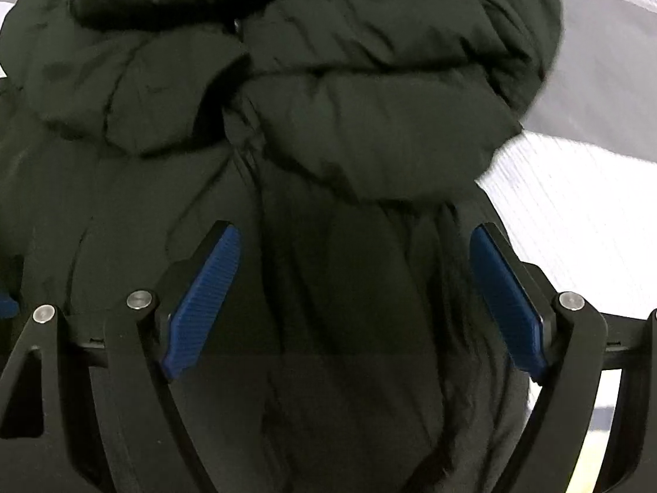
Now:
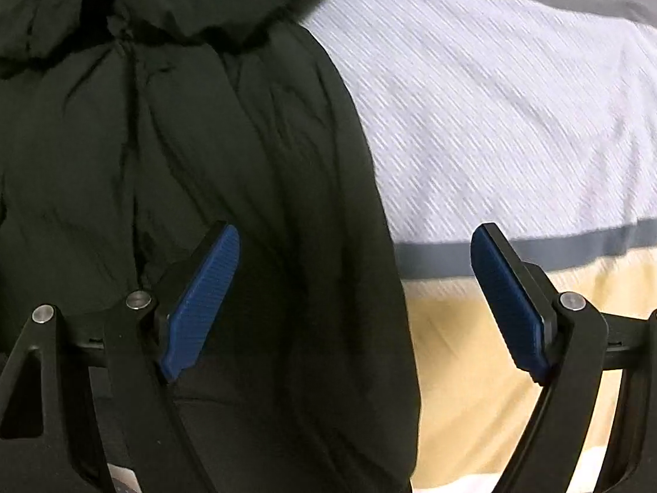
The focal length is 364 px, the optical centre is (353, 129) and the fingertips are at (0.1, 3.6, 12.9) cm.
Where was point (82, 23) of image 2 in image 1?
[194, 133]
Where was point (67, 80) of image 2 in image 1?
[170, 198]
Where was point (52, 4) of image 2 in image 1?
[145, 84]
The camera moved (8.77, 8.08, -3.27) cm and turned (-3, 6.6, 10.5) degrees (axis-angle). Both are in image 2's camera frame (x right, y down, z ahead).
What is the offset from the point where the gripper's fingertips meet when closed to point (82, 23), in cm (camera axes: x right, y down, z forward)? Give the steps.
Same point in image 1: (194, 133)
Lens distortion: too large to triangulate
Estimated depth ≈ 18.7 cm
Right of the camera ≈ -18.3 cm
Down from the camera ≈ -7.1 cm
From the fingertips = (right, down, depth) − fingertips = (-18.3, -7.1, 18.7) − (0.1, 3.6, 12.9) = (-18.4, -10.7, 5.8) cm
Between the fingers? no
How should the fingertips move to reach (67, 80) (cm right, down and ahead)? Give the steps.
Same point in image 1: (170, 198)
Lens distortion: too large to triangulate
Estimated depth ≈ 18.8 cm
Right of the camera ≈ -19.3 cm
Down from the camera ≈ -3.3 cm
From the fingertips = (right, down, depth) − fingertips = (-19.3, -3.3, 18.8) − (0.1, 3.6, 12.9) = (-19.4, -6.9, 5.9) cm
Between the fingers? no
